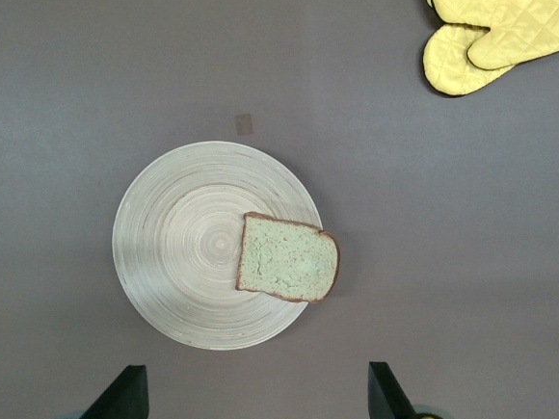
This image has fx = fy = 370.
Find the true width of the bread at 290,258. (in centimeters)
about 14.1 centimeters

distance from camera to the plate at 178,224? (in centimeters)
about 55.4 centimeters

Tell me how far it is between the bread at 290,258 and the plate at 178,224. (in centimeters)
about 17.5 centimeters

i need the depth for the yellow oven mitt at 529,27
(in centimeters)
about 49.6 centimeters

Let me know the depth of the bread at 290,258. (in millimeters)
about 519 millimeters

